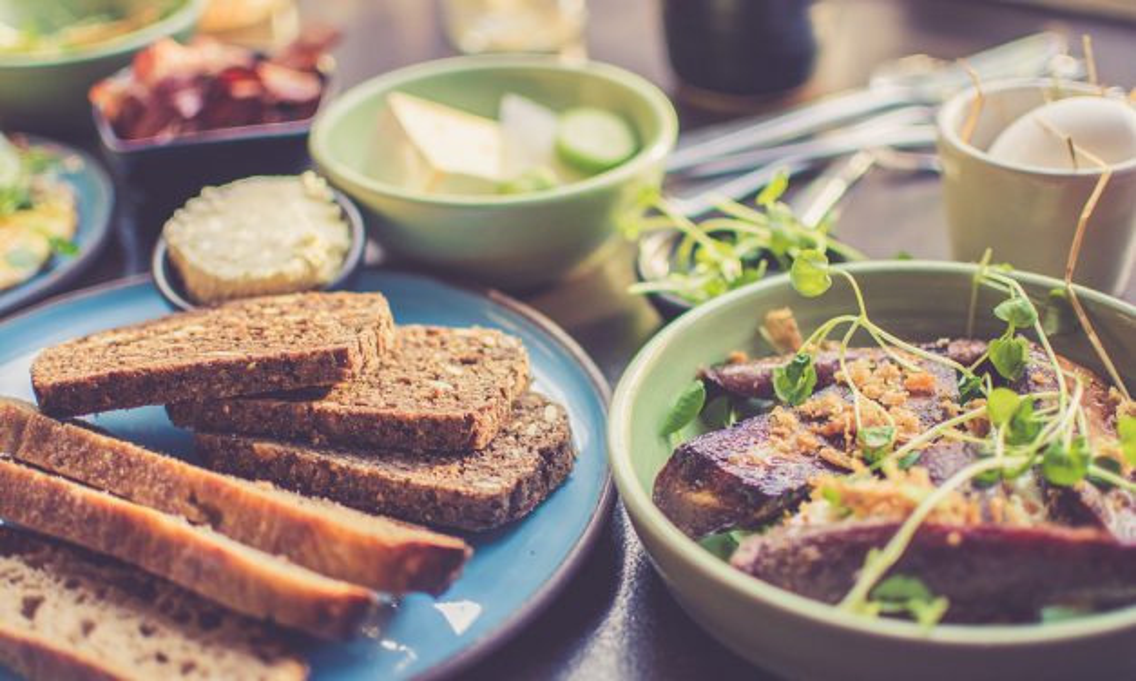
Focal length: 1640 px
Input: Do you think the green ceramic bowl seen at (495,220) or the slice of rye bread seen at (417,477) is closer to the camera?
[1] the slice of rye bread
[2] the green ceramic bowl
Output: [1]
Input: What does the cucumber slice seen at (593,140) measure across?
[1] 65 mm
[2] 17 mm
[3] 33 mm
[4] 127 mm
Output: [3]
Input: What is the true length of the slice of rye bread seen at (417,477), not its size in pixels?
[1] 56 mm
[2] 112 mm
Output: [2]
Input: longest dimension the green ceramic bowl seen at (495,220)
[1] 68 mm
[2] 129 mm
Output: [2]
